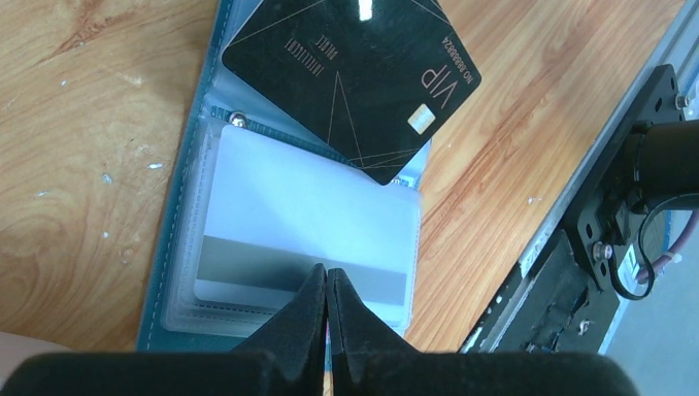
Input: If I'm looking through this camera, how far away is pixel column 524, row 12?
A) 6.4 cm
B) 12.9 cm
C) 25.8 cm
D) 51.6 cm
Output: C)
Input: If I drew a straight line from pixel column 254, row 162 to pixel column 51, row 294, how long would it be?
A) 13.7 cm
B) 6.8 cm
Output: B)
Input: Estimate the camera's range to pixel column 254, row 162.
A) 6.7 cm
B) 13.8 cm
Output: B)
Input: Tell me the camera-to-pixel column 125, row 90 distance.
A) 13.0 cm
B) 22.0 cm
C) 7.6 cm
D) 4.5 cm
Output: A)
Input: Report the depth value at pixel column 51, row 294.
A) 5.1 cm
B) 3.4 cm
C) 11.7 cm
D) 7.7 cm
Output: C)
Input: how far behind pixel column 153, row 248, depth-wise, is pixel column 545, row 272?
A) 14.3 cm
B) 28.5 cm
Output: A)
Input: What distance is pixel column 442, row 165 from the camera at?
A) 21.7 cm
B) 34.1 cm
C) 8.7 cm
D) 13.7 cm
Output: A)
